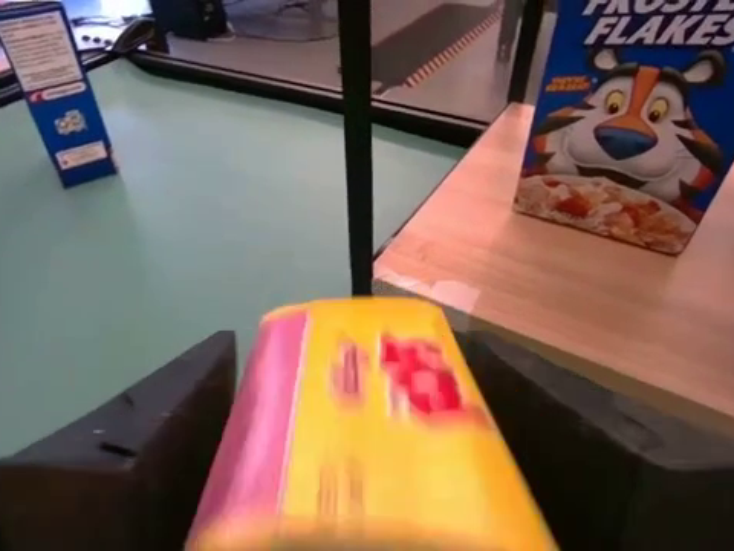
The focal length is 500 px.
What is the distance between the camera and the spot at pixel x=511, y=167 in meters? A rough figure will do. The spot at pixel x=511, y=167 sits about 0.28 m away.
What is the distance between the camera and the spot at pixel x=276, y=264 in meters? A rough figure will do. The spot at pixel x=276, y=264 sits about 0.29 m away.
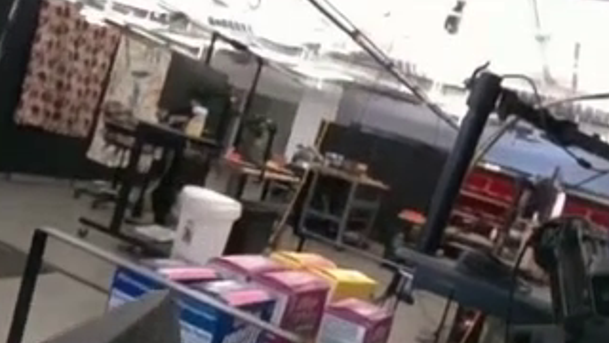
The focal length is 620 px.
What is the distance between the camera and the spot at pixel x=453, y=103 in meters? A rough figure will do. The spot at pixel x=453, y=103 sits about 4.58 m away.
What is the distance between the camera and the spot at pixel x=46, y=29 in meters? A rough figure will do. The spot at pixel x=46, y=29 sits about 4.88 m away.
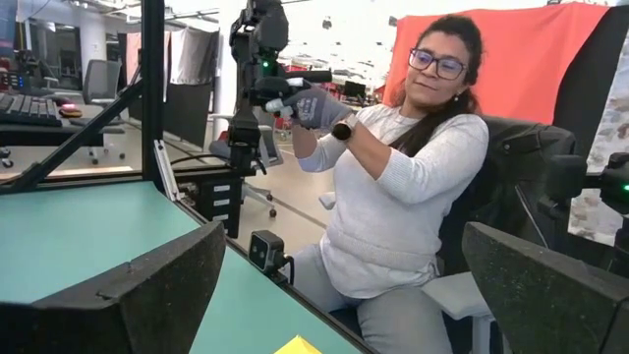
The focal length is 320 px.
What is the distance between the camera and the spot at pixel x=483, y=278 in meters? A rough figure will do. The spot at pixel x=483, y=278 sits about 0.10 m away.
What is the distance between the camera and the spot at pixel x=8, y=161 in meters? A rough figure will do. The spot at pixel x=8, y=161 sits about 0.82 m away.
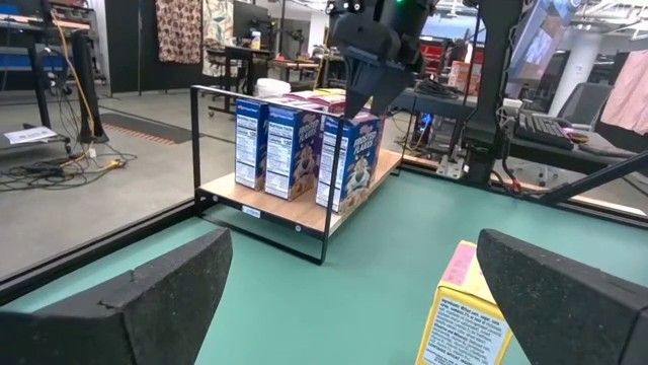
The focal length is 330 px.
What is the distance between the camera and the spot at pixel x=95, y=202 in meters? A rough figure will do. The spot at pixel x=95, y=202 sits about 2.08 m away.
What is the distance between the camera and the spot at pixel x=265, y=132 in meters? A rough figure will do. The spot at pixel x=265, y=132 sits about 0.42 m away.
